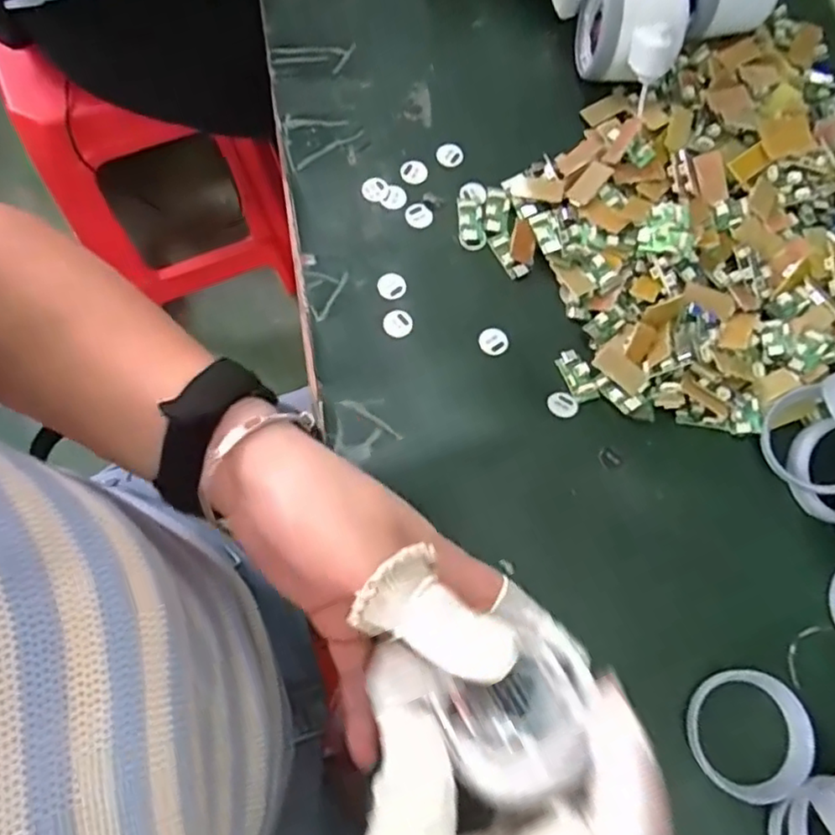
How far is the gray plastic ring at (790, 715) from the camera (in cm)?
32.3
